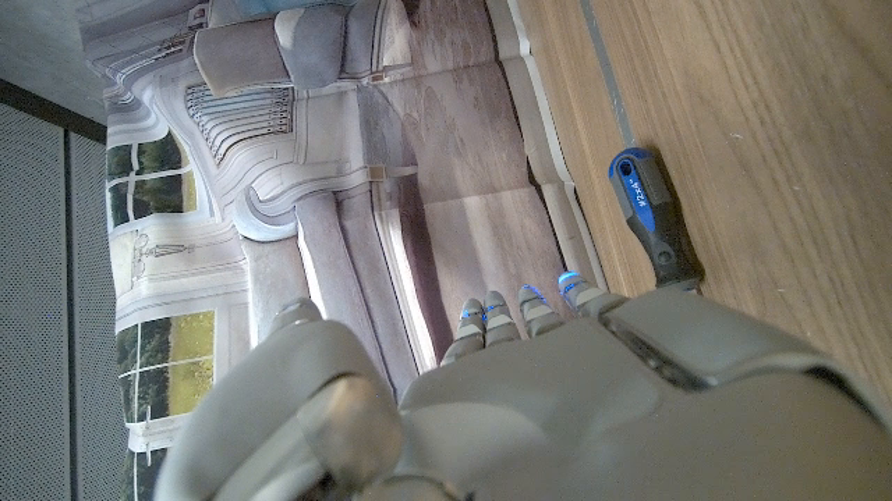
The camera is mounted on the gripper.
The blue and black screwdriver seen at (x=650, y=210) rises 3 centimetres from the table.
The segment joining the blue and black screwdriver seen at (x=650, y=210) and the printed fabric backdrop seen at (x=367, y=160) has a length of 37 centimetres.
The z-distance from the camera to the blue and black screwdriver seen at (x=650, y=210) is 23 centimetres.
